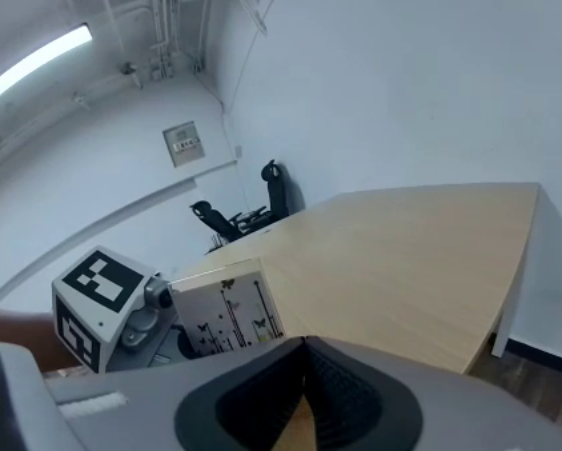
| farther of the spot at pixel (436, 70) and the spot at pixel (384, 64) | The spot at pixel (384, 64) |
| measured distance the spot at pixel (153, 128) to the spot at pixel (436, 70) | 3.003 m |
| depth reading for the spot at pixel (189, 76) | 2.427 m |
| the spot at pixel (189, 76) to the spot at pixel (145, 286) straight line | 3.340 m |
